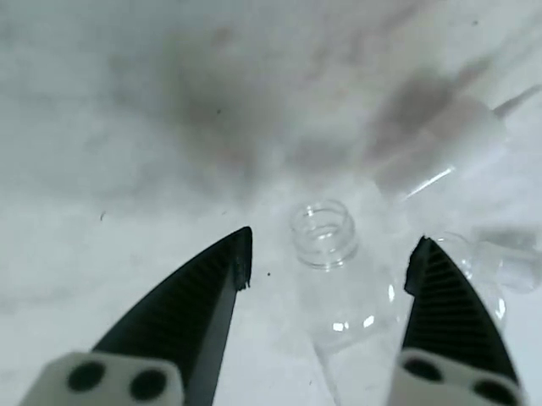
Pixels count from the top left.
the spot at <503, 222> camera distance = 6.7 inches
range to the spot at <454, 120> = 5.4 inches
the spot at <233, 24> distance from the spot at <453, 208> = 4.5 inches
